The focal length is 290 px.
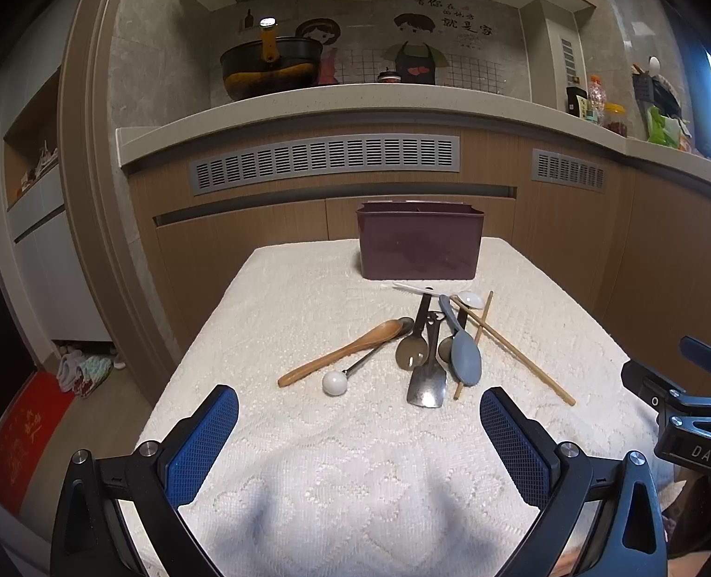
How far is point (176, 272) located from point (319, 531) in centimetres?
70.3

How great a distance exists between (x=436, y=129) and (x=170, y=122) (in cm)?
79.8

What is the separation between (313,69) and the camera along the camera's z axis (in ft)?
2.07

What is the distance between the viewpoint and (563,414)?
0.18m

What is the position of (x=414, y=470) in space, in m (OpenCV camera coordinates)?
(0.041, 0.126, 0.168)

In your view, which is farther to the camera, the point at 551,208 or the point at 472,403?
the point at 551,208

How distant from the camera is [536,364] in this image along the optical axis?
24.6cm

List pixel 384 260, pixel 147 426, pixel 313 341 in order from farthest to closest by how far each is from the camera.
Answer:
pixel 384 260 → pixel 313 341 → pixel 147 426

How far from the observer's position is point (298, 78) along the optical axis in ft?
2.02

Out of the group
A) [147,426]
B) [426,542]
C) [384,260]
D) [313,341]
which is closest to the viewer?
[426,542]

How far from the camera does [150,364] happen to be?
621 millimetres

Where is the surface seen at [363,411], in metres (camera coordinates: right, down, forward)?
(0.006, 0.101, 0.220)

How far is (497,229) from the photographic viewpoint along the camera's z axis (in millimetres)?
608

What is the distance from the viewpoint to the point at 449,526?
0.12 meters

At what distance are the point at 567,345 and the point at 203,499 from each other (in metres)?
0.39

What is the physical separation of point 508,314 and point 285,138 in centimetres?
51.3

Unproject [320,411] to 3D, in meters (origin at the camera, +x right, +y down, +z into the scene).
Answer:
(-0.029, 0.102, 0.222)

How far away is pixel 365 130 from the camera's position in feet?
1.68

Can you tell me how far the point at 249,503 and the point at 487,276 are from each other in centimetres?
43.3

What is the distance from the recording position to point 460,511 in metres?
0.13

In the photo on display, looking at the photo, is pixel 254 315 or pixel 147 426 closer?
pixel 147 426

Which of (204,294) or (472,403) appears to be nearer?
(472,403)

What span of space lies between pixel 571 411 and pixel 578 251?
25.95 inches
